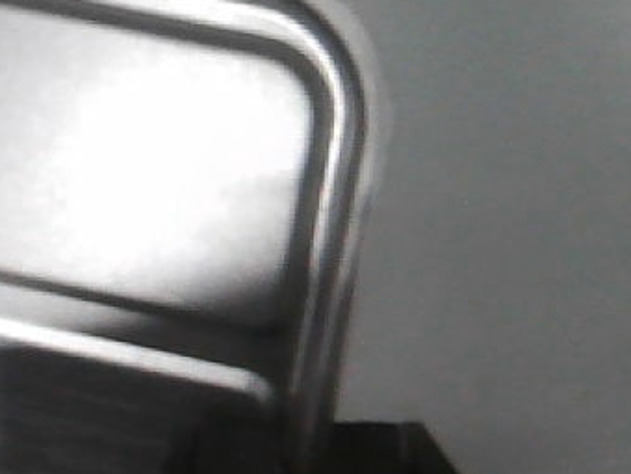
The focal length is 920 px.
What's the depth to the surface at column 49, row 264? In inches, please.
5.3 inches
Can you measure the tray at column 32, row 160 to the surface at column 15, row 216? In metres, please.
0.009 metres
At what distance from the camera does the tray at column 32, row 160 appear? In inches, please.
5.2 inches
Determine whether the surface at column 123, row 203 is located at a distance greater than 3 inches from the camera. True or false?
true
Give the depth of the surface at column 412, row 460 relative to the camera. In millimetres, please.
105 millimetres
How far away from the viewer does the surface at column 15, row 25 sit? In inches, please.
5.1 inches
